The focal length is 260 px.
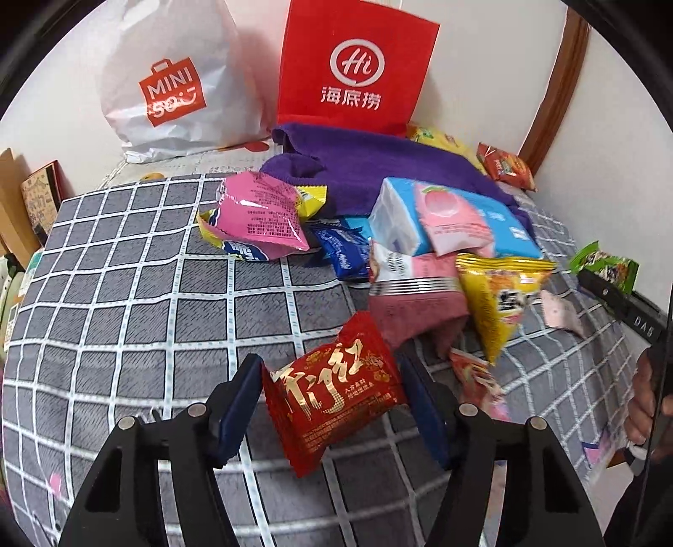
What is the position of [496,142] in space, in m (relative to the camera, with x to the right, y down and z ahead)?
(0.443, -0.405, 0.506)

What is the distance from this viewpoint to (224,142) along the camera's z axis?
325 mm

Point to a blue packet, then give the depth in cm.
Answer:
[345,253], 18.7 cm

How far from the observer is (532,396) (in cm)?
15.1

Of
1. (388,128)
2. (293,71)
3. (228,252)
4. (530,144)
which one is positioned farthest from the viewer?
(530,144)

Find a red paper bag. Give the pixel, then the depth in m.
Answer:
(353, 72), 0.286 m

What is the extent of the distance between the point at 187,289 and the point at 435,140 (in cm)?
48.2

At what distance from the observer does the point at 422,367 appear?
0.094 metres

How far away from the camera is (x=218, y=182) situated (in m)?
0.248

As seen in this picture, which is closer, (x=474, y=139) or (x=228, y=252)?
(x=228, y=252)

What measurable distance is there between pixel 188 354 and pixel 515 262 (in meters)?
0.217

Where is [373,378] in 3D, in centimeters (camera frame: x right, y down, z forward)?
(1.6, 3.4, 9.7)

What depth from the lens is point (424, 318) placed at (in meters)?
0.145

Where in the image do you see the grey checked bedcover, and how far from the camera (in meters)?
[126, 295], 0.155 meters

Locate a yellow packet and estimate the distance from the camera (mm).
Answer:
(501, 295), 142 mm

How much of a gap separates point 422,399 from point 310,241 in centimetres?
16.4

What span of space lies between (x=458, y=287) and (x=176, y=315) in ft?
0.610

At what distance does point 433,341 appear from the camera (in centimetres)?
16.7

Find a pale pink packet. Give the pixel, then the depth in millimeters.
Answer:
(450, 219), 147 millimeters

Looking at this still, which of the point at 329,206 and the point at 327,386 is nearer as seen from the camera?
the point at 327,386

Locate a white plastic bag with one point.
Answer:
(173, 88)

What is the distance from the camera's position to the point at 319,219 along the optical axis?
24.0 cm

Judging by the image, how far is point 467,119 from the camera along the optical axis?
0.455 meters
